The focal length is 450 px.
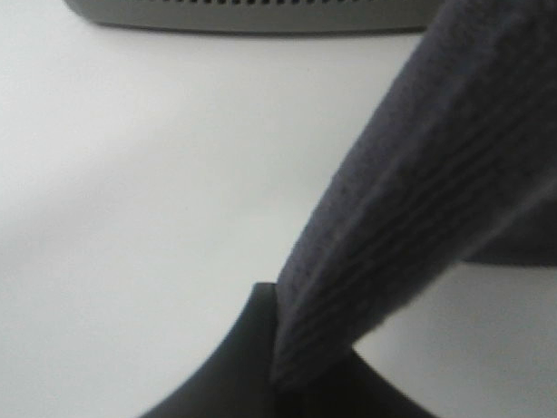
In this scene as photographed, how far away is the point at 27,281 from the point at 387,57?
0.891ft

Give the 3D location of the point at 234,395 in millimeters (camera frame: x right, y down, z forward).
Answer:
(-7, 28, 69)

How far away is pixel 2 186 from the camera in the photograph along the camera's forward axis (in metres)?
0.294

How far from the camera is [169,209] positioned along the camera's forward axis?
279 millimetres

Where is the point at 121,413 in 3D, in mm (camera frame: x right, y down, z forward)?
(-79, 103, 232)

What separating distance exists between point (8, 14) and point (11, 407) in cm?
29.9

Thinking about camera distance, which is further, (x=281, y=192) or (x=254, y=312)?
(x=281, y=192)

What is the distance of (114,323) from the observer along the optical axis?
0.827 ft

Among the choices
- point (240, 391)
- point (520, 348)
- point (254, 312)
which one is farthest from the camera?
point (520, 348)

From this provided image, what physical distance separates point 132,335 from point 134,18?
227 mm

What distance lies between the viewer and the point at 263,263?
0.260m

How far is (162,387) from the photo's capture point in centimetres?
23.6

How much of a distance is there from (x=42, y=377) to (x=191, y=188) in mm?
130

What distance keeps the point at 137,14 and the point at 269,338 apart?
31.1 cm

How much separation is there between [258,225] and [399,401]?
205 mm

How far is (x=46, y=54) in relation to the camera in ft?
1.122

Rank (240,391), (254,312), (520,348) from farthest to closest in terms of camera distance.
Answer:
(520,348) → (254,312) → (240,391)

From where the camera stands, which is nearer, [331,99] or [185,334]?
[185,334]

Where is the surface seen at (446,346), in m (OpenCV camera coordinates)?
(0.084, 0.069, 0.231)

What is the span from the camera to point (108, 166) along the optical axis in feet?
0.970

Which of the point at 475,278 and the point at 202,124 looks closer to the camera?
the point at 475,278

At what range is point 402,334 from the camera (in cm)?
23.5

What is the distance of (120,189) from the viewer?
288 mm
